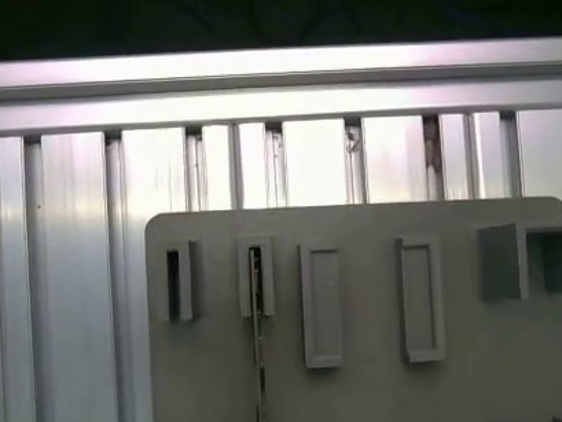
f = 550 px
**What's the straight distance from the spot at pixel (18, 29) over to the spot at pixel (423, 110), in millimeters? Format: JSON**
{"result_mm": 1080}

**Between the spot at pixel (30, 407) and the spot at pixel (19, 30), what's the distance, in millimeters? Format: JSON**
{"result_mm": 1060}

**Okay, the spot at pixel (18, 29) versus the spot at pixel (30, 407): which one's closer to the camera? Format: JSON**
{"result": "spot at pixel (30, 407)"}

